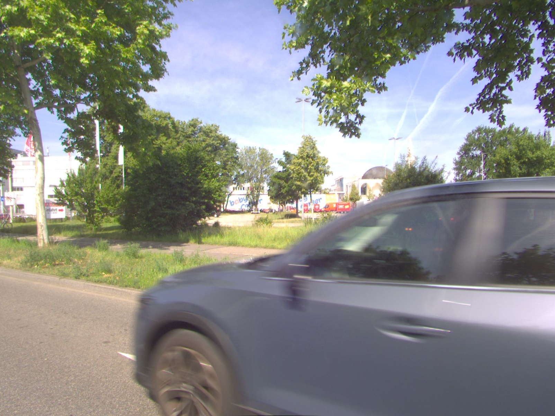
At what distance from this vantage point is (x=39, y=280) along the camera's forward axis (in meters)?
8.01

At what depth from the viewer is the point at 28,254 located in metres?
11.3

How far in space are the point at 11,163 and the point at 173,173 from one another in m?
12.8

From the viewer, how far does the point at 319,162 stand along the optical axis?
2249 cm

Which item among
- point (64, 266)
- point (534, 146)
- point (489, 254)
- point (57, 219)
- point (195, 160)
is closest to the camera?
point (489, 254)

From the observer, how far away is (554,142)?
91.8 ft

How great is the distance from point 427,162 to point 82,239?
18.3 m

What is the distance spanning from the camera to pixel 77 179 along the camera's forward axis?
22846mm

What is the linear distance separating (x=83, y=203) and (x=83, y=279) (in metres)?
19.0

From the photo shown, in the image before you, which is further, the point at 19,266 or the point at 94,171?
the point at 94,171

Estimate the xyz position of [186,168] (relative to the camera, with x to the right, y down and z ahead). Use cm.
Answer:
(-500, -209, 1883)

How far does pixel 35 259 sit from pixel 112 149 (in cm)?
5254

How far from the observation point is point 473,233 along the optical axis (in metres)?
1.86

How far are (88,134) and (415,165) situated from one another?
46.4ft

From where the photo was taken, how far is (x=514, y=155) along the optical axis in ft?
91.0

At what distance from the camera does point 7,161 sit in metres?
19.7

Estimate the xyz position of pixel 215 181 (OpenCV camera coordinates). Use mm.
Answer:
(-3629, -1488, 19964)

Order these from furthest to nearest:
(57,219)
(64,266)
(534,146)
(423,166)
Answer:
(57,219) → (534,146) → (423,166) → (64,266)

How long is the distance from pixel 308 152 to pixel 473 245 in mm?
21793

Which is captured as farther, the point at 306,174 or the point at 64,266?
the point at 306,174

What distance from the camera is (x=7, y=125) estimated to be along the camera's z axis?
21087 mm

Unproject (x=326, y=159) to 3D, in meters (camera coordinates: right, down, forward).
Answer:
(3.41, -3.26, 23.84)

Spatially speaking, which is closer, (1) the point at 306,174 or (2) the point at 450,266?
(2) the point at 450,266
